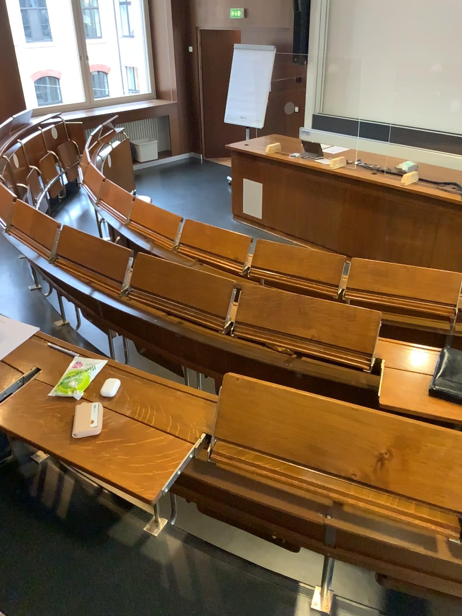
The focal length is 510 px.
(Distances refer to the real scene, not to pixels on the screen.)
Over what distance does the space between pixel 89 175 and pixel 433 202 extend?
2.99m

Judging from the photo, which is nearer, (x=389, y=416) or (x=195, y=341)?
(x=389, y=416)

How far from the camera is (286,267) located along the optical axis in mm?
2861

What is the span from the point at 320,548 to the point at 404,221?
382 cm

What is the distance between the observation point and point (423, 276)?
2555 millimetres

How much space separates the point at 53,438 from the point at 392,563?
0.99 metres

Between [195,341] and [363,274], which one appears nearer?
[195,341]

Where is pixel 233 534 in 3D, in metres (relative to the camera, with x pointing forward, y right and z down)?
(2.14, 0.01, 0.97)

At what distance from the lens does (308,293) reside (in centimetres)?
283

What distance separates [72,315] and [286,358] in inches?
77.2

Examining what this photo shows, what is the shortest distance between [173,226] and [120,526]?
1936 millimetres

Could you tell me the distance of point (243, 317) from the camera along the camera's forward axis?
206 cm

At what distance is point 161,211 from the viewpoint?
134 inches

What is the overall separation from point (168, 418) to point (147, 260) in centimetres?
119

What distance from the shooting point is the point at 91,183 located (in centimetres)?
422

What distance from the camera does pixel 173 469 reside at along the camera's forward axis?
120 cm

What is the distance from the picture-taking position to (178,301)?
2240 mm

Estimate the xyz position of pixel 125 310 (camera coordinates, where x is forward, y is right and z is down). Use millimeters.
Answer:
(2531, -517, 45)

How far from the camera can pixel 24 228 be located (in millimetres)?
2992

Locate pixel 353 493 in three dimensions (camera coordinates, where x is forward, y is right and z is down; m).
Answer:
(1.13, 0.27, 0.42)

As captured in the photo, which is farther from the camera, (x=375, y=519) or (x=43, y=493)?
(x=43, y=493)

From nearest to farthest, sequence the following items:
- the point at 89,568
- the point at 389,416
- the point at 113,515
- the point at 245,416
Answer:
1. the point at 389,416
2. the point at 245,416
3. the point at 89,568
4. the point at 113,515

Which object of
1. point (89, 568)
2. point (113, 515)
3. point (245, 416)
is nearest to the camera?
point (245, 416)
